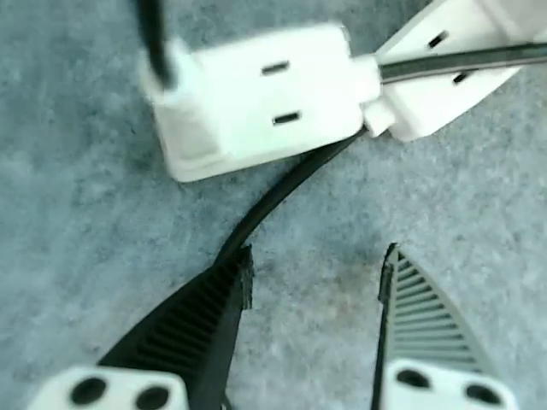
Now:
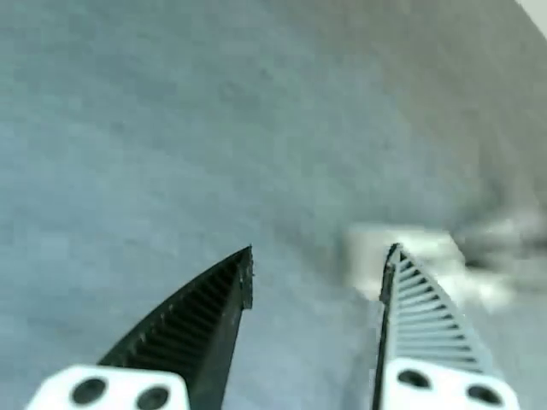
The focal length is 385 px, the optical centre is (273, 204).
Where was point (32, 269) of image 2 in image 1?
out of view
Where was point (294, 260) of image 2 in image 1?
[66, 150]
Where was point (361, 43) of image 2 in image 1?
out of view
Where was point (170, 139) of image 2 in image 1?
out of view
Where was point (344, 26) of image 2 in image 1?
out of view
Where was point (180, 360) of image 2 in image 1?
on the gripper
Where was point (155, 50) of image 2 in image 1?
out of view
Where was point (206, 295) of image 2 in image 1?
on the gripper
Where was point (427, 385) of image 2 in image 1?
on the gripper
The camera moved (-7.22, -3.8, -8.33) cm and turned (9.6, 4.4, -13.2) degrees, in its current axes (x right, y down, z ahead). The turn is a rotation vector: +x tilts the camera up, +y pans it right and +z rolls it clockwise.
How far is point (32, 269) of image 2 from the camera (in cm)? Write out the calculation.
Match in image 1: out of view, so can't triangulate
Depth by eye ≈ 16.0 cm
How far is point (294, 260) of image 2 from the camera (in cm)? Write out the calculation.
Match in image 1: (66, 150)
Lens distortion: small
Corrected for the turn = (66, 150) rotated by (-9.6, -4.4, 13.2) degrees = (42, 163)
Shift in x = 42 - 294 = -252 px
Pixels from centre = 42 - 273 = -231 px
Depth = (focal length · move right - pixels from centre · move ahead) / shift = (385 · (-7.22) - (-231) · (-8.33)) / (-252) = (-2779.7 - 1924.23) / (-252) = -4703.93 / (-252) = 18.7 cm
